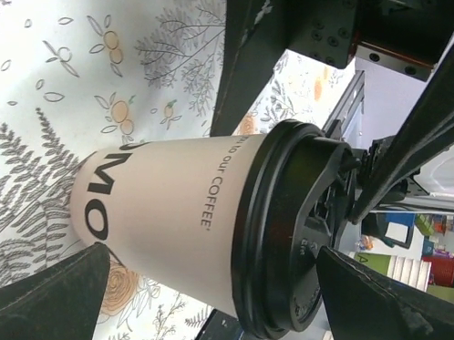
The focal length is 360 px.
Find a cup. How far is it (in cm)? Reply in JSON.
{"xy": [206, 216], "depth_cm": 12.6}
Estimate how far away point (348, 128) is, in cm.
68.9
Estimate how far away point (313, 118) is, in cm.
49.8
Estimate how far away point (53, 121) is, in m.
0.166
